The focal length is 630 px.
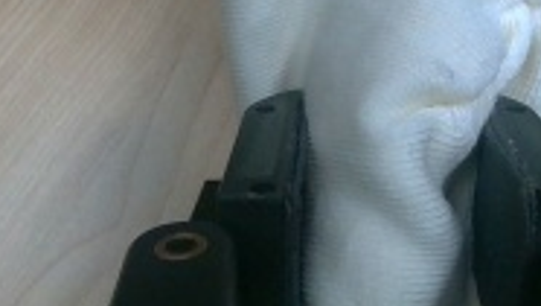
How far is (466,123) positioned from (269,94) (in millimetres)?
35

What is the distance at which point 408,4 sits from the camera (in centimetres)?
8.8

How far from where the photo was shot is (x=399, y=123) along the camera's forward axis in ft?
0.28

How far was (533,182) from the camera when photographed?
74 millimetres

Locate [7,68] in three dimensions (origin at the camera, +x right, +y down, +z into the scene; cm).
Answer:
(-8.9, -2.9, 22.2)

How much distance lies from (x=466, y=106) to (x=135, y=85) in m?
0.15

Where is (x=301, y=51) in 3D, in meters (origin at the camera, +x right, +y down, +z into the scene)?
(0.005, -0.017, 0.104)

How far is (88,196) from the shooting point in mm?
213

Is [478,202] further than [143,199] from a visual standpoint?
No

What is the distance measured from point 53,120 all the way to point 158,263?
0.527ft

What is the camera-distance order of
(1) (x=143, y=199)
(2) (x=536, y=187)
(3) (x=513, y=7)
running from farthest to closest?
(1) (x=143, y=199) > (3) (x=513, y=7) > (2) (x=536, y=187)

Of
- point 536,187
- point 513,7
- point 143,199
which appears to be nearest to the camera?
point 536,187

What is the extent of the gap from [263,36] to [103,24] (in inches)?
5.14

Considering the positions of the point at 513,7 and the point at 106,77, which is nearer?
the point at 513,7

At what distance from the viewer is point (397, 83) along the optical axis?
86mm

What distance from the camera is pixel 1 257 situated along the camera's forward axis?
212mm

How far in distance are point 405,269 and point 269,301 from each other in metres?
0.02

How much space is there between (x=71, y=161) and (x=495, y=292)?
163mm

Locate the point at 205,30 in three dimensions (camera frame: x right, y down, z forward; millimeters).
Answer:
(-22, -42, 218)

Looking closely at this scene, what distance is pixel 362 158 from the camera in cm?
8.8

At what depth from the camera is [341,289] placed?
91 mm

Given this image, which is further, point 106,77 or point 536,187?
point 106,77

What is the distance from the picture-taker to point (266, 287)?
3.14 inches
